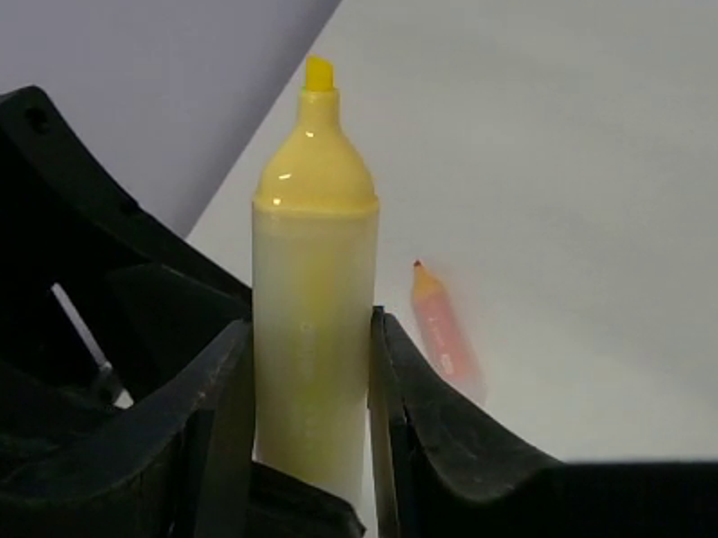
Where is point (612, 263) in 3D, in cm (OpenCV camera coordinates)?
(13.4, -0.3, 37.9)

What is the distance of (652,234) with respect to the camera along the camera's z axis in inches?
14.68

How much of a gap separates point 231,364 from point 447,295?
0.33 meters

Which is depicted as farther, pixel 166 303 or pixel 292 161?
pixel 166 303

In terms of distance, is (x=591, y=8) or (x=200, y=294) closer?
(x=200, y=294)

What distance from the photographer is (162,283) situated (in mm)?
180

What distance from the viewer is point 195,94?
613mm

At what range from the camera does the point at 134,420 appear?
0.302ft

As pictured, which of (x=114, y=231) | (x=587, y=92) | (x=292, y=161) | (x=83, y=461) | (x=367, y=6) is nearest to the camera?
(x=83, y=461)

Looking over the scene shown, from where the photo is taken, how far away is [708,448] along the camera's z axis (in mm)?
319

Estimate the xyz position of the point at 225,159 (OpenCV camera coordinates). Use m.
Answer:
(-0.124, -0.103, 0.658)

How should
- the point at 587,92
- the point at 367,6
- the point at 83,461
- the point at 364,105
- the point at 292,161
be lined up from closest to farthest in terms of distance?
the point at 83,461
the point at 292,161
the point at 587,92
the point at 364,105
the point at 367,6

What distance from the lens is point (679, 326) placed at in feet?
1.14

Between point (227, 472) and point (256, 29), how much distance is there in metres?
0.58

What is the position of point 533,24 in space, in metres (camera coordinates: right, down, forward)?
(0.119, -0.167, 0.481)

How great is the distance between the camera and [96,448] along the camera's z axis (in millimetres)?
82

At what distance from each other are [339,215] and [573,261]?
28.9 centimetres

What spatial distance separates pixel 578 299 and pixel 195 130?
1.263ft

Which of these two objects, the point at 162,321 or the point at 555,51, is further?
the point at 555,51

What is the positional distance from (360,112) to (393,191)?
0.299 ft

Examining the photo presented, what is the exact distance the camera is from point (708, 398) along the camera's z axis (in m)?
0.33

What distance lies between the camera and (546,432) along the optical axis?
36.5 cm

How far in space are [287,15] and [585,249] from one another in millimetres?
377
